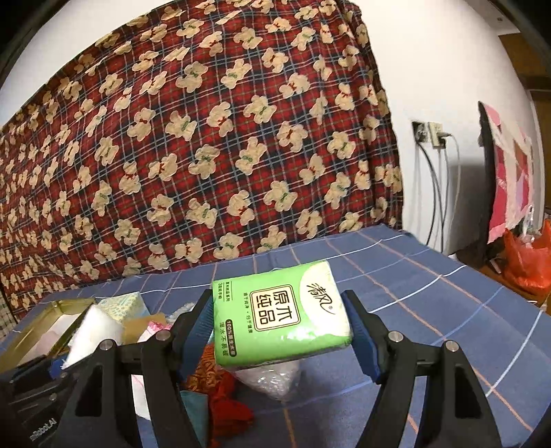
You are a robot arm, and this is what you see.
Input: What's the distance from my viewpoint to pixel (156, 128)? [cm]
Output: 36 cm.
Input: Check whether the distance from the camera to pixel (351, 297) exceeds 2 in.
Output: Yes
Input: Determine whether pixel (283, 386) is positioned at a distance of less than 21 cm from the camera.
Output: Yes
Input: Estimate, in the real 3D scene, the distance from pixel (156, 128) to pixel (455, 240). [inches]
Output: Around 39 in, point to point.
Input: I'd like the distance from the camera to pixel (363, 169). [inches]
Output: Approximately 20 in.
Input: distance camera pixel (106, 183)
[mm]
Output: About 362 mm.
